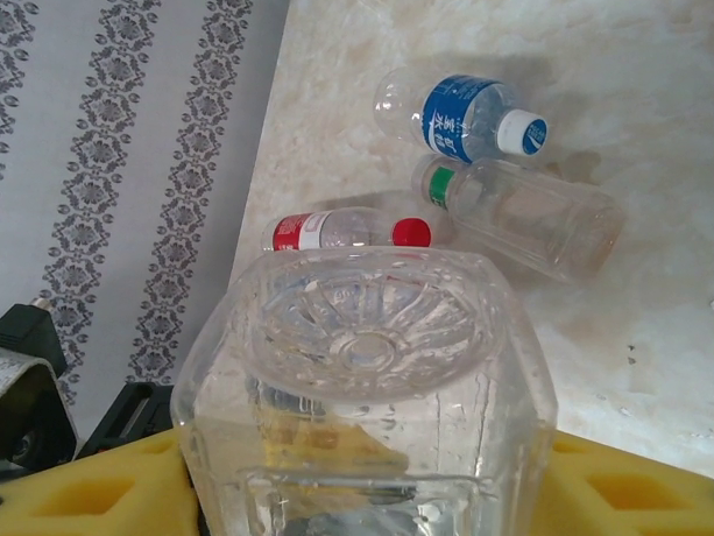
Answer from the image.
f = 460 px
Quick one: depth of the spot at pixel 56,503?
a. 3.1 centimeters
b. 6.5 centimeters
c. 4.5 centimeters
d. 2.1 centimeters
b
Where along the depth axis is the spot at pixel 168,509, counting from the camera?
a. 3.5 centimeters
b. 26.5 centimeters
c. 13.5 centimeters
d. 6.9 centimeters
d
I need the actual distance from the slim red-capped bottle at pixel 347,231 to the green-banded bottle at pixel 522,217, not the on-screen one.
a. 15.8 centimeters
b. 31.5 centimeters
a
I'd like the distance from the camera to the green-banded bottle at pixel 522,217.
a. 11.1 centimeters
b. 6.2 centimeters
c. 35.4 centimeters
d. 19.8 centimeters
c
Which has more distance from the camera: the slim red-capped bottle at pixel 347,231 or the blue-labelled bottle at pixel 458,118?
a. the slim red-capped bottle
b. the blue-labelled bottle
a
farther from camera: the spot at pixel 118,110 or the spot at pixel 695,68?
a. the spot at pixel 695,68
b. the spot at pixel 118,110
b
